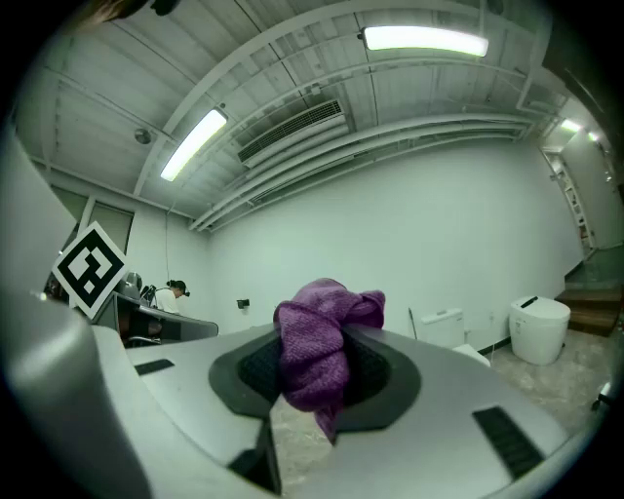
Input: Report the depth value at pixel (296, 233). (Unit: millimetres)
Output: 2005 millimetres
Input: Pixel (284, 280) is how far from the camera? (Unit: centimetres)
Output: 196.5 centimetres
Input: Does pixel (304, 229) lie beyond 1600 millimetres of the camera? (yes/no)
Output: yes
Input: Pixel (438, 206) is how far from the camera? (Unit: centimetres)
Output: 134.2 centimetres
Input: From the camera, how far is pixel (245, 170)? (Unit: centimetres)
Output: 198.6 centimetres
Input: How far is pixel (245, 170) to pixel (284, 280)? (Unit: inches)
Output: 69.5 inches
